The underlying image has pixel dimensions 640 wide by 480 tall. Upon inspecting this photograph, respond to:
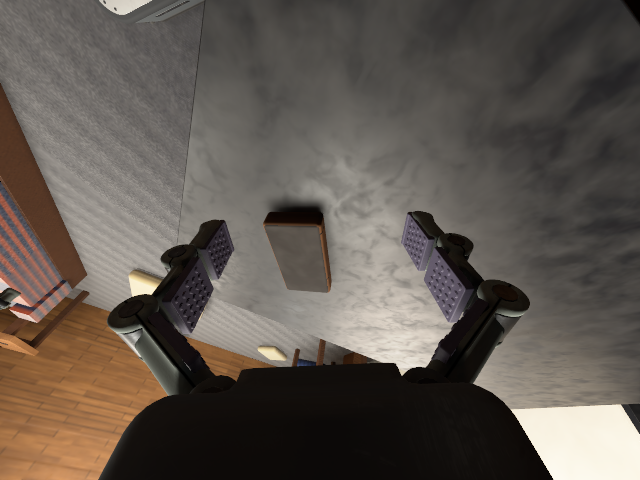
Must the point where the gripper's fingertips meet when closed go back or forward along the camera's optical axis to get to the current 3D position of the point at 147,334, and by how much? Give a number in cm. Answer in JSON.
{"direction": "back", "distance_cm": 6.5}

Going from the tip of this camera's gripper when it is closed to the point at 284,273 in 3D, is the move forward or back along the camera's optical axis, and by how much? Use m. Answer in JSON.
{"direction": "forward", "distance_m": 0.231}

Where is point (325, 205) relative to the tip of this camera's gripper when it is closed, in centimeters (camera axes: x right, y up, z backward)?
(0.9, 3.9, -15.7)

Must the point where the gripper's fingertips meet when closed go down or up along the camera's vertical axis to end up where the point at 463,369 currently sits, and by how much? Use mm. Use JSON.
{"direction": "down", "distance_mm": 44}

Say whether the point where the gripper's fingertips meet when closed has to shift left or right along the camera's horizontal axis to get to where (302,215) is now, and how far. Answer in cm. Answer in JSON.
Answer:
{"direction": "left", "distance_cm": 2.1}

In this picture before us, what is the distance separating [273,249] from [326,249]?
0.255 feet

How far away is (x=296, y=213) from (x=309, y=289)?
151 mm

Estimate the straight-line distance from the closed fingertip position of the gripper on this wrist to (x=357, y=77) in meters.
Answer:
0.15

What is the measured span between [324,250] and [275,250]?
0.237ft

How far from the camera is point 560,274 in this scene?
0.32 metres

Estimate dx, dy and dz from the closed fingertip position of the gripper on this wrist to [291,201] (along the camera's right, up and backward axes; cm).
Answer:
(-3.6, 4.5, -16.2)

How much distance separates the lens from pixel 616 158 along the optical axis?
20.7cm

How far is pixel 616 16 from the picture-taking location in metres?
0.15

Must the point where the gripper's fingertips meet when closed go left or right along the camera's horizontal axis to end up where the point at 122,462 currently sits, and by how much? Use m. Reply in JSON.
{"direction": "left", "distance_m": 0.031}

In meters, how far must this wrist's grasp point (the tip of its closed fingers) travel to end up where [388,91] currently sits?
0.15

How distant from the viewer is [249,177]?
28.5 centimetres

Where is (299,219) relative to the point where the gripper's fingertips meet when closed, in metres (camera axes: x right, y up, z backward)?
(-0.025, 0.021, -0.155)

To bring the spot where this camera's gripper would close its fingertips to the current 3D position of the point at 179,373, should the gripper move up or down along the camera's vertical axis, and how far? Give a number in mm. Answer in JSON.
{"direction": "down", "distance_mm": 45}

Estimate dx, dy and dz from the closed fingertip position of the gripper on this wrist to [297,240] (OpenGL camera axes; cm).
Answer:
(-2.9, -0.6, -16.9)

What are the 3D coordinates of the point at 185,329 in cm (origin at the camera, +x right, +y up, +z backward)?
(-5.6, -3.7, -9.5)
